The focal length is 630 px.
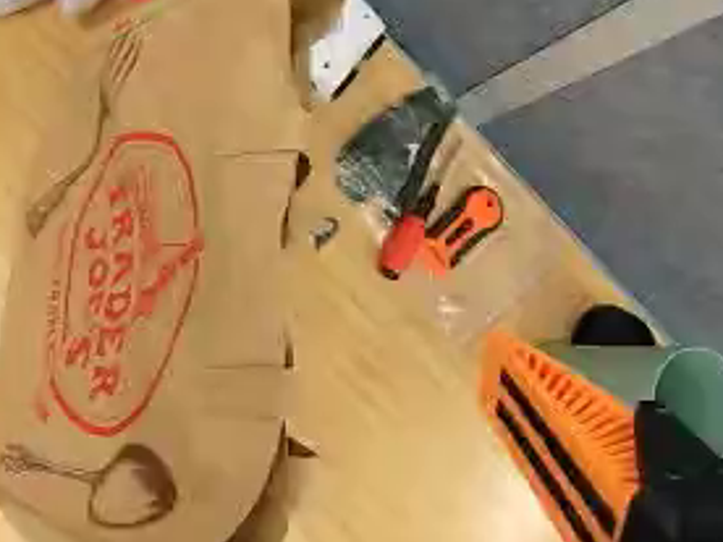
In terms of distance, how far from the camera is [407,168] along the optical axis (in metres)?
0.638

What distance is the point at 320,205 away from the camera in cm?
61.4

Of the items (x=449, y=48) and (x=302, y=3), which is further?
(x=449, y=48)

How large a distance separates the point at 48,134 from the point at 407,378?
0.404m

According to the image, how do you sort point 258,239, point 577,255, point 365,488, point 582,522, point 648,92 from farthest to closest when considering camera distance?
1. point 577,255
2. point 365,488
3. point 648,92
4. point 258,239
5. point 582,522

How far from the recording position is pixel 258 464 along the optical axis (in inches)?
10.14

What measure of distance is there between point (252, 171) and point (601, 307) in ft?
1.761

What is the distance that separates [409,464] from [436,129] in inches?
12.91

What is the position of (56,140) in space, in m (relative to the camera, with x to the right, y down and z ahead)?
(-0.241, -0.102, 0.455)

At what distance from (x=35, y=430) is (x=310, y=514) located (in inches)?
11.30

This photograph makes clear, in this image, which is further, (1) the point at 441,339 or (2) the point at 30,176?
(1) the point at 441,339

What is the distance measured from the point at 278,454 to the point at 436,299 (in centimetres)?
41.7

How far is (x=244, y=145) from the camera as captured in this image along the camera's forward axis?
28.2cm

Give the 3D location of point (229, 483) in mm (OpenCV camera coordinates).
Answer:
(-56, 87, 262)

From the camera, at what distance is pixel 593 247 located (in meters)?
0.759

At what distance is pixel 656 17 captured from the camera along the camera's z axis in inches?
19.58

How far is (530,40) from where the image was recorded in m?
0.584

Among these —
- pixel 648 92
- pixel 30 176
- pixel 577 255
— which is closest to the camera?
pixel 30 176

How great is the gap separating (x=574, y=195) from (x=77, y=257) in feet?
1.697

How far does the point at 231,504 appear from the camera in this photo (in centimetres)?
25.3

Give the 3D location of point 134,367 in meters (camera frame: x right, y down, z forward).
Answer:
(-0.125, 0.054, 0.335)

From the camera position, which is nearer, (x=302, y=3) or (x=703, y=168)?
(x=302, y=3)

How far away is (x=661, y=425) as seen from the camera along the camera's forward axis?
0.150m
